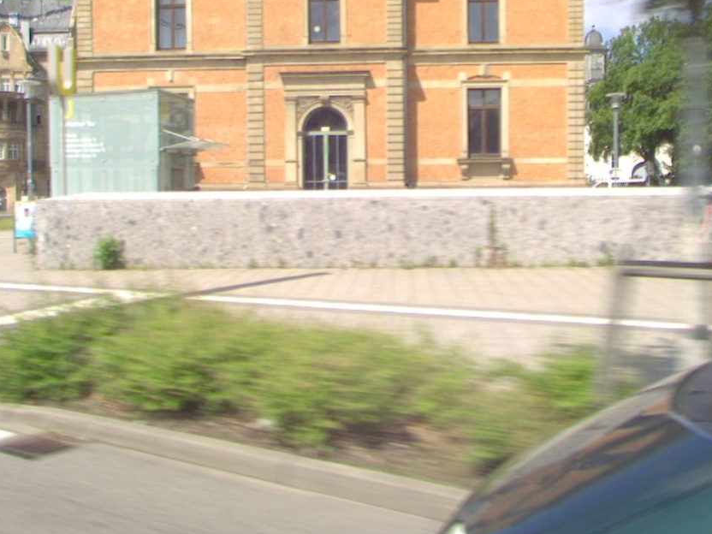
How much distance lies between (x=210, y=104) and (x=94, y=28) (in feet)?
18.1

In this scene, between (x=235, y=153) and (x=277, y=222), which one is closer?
(x=277, y=222)

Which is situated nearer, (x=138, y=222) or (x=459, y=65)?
(x=138, y=222)

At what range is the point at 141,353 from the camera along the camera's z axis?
6.04 meters

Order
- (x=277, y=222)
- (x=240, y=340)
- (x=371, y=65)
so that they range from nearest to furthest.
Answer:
(x=240, y=340)
(x=277, y=222)
(x=371, y=65)

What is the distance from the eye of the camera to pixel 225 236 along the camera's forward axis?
51.8 feet

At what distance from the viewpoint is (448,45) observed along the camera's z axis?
3222cm

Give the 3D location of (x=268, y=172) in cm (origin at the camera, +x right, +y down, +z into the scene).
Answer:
(-341, -352, 3228)

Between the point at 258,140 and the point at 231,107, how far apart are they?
76.6 inches

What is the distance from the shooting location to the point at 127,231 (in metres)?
16.1

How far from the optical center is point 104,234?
53.4ft

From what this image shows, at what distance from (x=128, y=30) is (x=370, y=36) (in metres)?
9.74

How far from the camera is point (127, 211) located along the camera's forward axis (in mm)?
16117

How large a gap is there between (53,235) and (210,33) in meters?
18.3

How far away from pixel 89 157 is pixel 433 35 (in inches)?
572

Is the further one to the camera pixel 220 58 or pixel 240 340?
pixel 220 58

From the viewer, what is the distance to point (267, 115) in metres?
32.1

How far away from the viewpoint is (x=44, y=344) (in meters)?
6.52

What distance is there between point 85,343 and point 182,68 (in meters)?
27.7

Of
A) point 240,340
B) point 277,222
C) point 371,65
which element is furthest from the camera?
point 371,65

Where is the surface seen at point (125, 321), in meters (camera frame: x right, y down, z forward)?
(-2.03, 0.45, 7.41)

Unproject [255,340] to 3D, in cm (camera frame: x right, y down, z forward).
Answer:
(-69, 48, 580)

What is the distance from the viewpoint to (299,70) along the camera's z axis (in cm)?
3194
